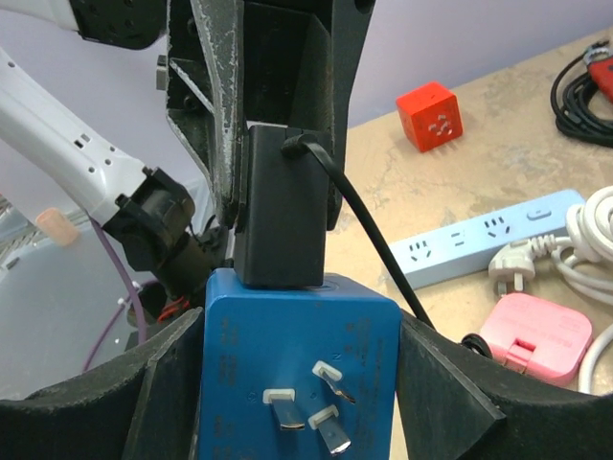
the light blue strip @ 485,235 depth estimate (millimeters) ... 367
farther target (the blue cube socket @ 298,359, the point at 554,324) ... point at 554,324
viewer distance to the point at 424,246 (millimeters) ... 386
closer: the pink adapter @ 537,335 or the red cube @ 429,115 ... pink adapter
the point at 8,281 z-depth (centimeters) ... 76.0
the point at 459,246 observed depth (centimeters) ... 37.0
